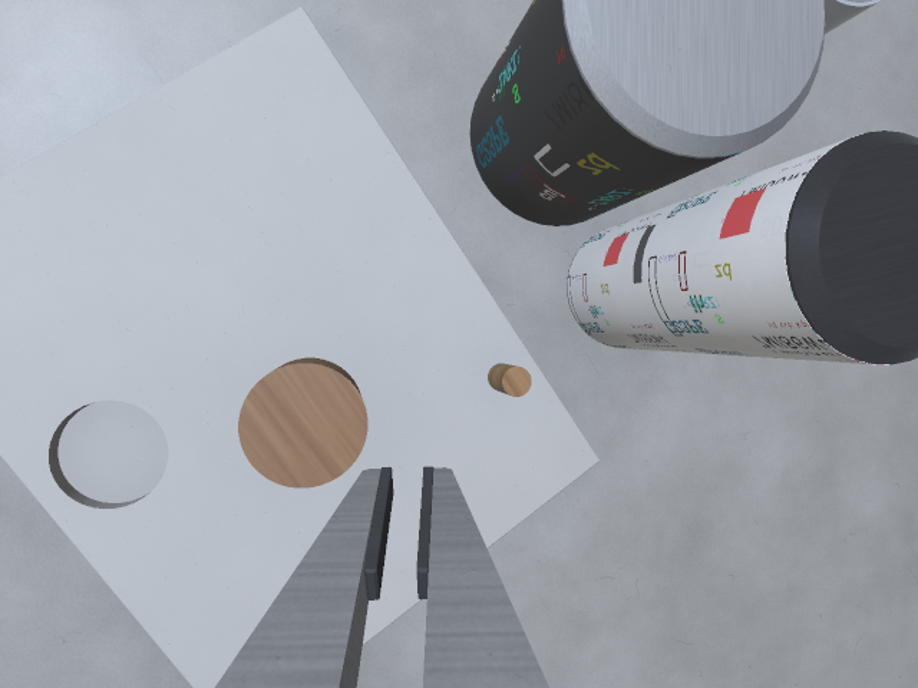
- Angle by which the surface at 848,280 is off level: 0 deg
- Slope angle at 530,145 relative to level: 90 deg
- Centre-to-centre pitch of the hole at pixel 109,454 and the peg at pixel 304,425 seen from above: 3 inches
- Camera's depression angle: 78 deg
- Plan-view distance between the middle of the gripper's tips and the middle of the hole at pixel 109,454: 4 inches
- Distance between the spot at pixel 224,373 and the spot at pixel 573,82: 6 inches
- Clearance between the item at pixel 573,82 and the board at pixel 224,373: 1 inch
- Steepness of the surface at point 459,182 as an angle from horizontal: 0 deg
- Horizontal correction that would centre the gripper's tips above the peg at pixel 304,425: 1 inch
